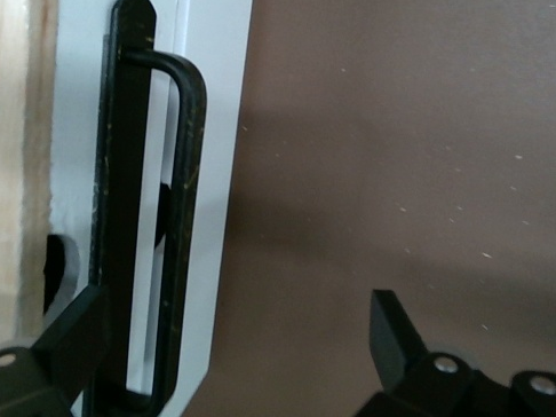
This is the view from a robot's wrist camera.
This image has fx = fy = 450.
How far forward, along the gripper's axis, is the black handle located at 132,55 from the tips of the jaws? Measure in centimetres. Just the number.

1.4

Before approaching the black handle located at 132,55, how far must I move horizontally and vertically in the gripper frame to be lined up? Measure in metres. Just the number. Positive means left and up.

[0.042, 0.096]

